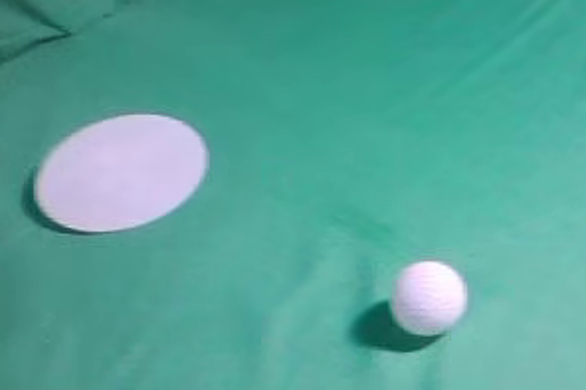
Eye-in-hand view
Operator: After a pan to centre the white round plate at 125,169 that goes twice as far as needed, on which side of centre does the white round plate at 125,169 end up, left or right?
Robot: right
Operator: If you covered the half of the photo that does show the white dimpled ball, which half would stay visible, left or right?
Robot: left
